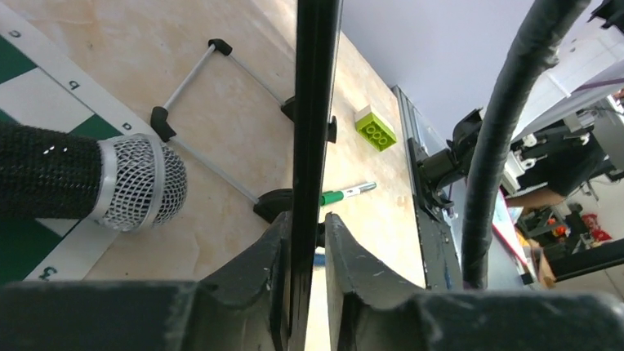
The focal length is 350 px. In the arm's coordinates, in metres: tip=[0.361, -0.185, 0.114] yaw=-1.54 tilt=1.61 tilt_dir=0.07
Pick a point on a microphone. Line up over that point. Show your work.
Microphone: pixel (35, 172)
Where the gripper would land: (187, 296)
Offset right in the picture ≈ -0.094 m
Offset up in the picture ≈ 0.007 m
Picture right, in the arm's axes = (cos(yaw), sin(yaw)) = (cos(-1.54), sin(-1.54)) = (0.031, -1.000)
Picture up, in the arm's axes = (-sin(yaw), cos(yaw)) = (1.000, 0.031)
Move = offset right · picture right + offset up · picture up = -0.094 · (0.031, -1.000) + 0.007 · (1.000, 0.031) = (0.004, 0.094) m
Target = tip + move = (0.361, -0.185) + (0.004, 0.094) = (0.365, -0.091) m
Distance to move = √(0.004² + 0.094²) = 0.094 m
Lined up already (within 0.02 m)? 0.094 ≥ 0.02, so no
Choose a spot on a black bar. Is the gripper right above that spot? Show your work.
Black bar: pixel (319, 6)
Where the gripper would land: (187, 296)
Offset right in the picture ≈ -0.065 m (measured parallel to the ground, though from here the point appears right of the landing spot)
Offset up in the picture ≈ -0.020 m (measured parallel to the ground, though from here the point appears above the landing spot)
Picture right, in the arm's axes = (cos(yaw), sin(yaw)) = (cos(-1.54), sin(-1.54)) = (0.031, -1.000)
Picture up, in the arm's axes = (-sin(yaw), cos(yaw)) = (1.000, 0.031)
Move = offset right · picture right + offset up · picture up = -0.065 · (0.031, -1.000) + (-0.020) · (1.000, 0.031) = (-0.022, 0.064) m
Target = tip + move = (0.361, -0.185) + (-0.022, 0.064) = (0.339, -0.121) m
Distance to move = √((-0.022)² + 0.064²) = 0.068 m
Lined up (within 0.02 m)? 0.068 ≥ 0.02, so no
